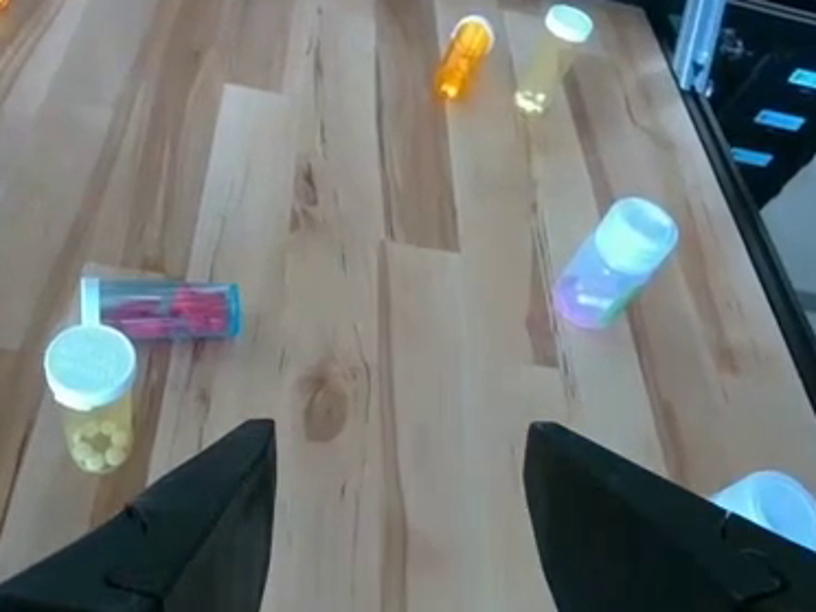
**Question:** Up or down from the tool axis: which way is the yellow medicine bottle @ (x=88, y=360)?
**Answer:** down

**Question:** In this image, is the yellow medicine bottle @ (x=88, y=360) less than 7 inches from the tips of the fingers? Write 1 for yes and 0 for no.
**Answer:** 1

